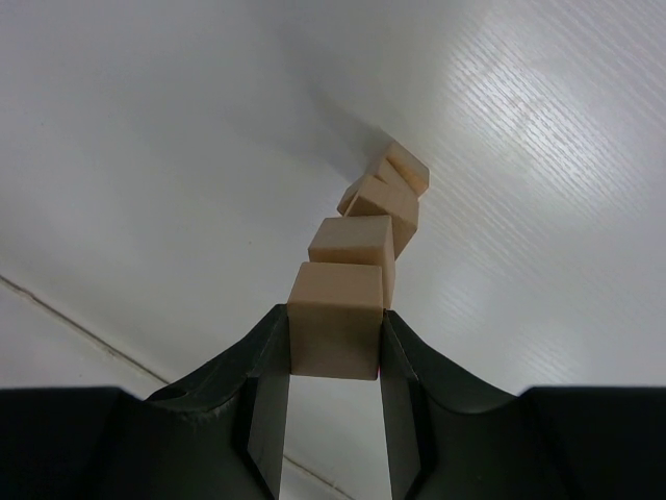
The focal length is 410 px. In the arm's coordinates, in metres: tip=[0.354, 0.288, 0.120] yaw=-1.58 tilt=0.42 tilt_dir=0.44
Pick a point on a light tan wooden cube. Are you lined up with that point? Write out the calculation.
Light tan wooden cube: pixel (336, 302)
Spot straight below the gripper: (332, 314)
Gap right in the picture ≈ 0.004 m
Gap up in the picture ≈ 0.015 m
Picture right, in the arm's axes = (cos(yaw), sin(yaw)) = (cos(-1.58), sin(-1.58)) = (-0.009, -1.000)
Picture up, in the arm's axes = (-sin(yaw), cos(yaw)) = (1.000, -0.009)
Move = gap right × picture right + gap up × picture up = 0.004 × (-0.009, -1.000) + 0.015 × (1.000, -0.009) = (0.015, -0.004) m
Goal = tip + move = (0.354, 0.288) + (0.015, -0.004) = (0.369, 0.284) m
Distance to move = √(0.015² + (-0.004)²) = 0.016 m
Lined up (within 0.02 m)? 0.016 < 0.02, so yes
